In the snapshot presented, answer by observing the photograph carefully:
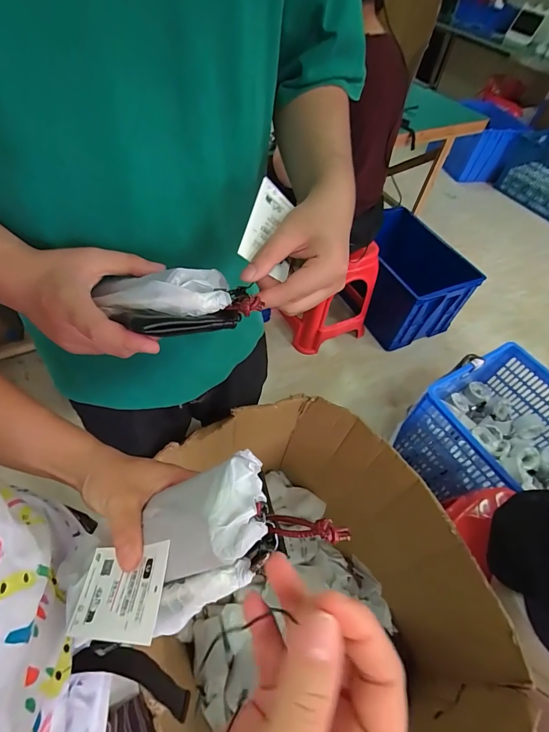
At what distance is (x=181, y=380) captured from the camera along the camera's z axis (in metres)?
0.557

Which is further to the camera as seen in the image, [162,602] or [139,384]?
[139,384]

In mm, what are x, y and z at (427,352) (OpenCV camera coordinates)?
(775, -69, 1836)

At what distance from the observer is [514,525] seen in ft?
2.450

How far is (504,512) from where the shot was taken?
778 millimetres

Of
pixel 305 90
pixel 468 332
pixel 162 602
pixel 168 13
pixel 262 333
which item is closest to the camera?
pixel 162 602

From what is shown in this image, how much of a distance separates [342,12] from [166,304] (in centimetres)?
32.2

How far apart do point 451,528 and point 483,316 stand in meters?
1.658

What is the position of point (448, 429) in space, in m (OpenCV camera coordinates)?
(0.560, 0.203, 1.165)

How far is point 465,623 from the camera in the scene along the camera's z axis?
712 mm

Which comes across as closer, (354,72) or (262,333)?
(354,72)

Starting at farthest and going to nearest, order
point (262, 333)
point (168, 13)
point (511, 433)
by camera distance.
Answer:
point (511, 433), point (262, 333), point (168, 13)

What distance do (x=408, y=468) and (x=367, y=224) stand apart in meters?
0.900

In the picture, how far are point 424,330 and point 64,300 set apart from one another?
5.670ft

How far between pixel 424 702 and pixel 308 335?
3.984ft

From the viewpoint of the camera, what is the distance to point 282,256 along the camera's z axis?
0.319m

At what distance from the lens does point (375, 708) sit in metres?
0.136

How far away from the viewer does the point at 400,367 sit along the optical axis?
170.8 cm

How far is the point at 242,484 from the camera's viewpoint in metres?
0.250

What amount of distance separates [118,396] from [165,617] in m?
0.386

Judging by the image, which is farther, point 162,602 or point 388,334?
point 388,334

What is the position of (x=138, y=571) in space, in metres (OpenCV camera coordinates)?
(-0.092, 0.140, 0.247)

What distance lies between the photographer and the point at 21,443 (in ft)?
1.012
